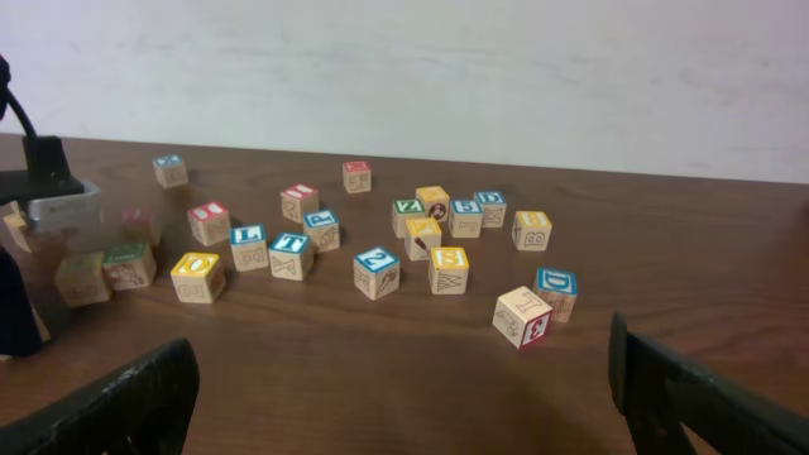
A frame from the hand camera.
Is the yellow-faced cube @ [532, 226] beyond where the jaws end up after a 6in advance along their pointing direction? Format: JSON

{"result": true}

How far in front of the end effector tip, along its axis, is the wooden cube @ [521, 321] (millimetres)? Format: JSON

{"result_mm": 174}

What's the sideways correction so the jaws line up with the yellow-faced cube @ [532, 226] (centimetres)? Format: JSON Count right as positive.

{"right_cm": 12.8}

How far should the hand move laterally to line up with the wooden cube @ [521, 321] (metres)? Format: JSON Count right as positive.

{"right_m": 0.088}

